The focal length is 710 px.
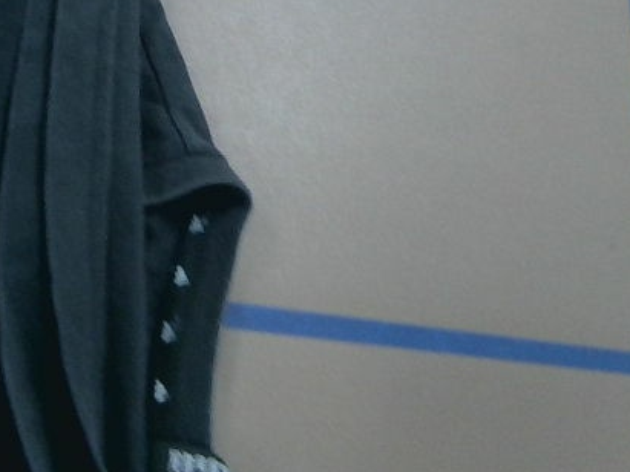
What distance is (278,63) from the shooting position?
298mm

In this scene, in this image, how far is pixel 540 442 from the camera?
296 millimetres

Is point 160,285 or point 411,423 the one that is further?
point 411,423

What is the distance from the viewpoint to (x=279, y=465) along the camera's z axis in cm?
25.6

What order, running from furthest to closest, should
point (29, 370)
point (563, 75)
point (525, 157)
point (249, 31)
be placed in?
point (563, 75)
point (525, 157)
point (249, 31)
point (29, 370)

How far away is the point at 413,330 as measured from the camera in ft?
0.945

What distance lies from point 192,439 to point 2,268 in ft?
0.279

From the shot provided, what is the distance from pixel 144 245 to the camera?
25.1 centimetres

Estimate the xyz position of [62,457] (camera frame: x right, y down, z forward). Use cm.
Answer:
(-7.9, 6.9, 22.1)

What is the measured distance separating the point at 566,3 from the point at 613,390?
0.627ft

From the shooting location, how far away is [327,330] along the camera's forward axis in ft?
0.903

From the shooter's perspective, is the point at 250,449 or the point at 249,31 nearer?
the point at 250,449

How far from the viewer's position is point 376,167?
30.1 cm

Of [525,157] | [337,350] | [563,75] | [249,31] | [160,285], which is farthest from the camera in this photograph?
[563,75]

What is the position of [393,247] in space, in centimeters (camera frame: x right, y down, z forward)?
(3.2, 0.4, 29.4)

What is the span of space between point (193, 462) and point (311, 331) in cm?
6.4

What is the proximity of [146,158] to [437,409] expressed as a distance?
0.482 feet

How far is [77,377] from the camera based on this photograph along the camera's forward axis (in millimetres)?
227

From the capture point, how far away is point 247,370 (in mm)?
260

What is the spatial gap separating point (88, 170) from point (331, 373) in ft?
0.383

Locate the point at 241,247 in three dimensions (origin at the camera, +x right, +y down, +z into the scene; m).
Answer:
(-0.028, 0.004, 0.270)

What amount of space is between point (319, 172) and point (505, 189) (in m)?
0.088
